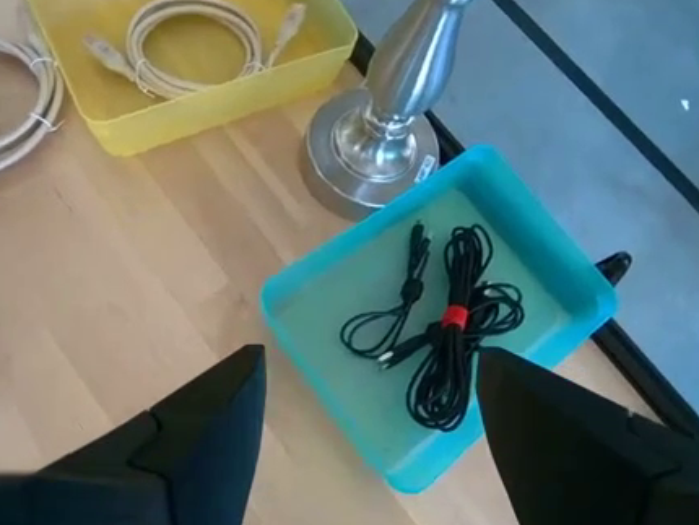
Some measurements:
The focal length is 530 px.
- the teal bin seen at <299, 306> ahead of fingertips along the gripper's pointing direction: 0.32m
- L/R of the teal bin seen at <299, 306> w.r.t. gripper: Left
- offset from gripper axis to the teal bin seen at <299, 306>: Left: 0.04m, down: 0.13m
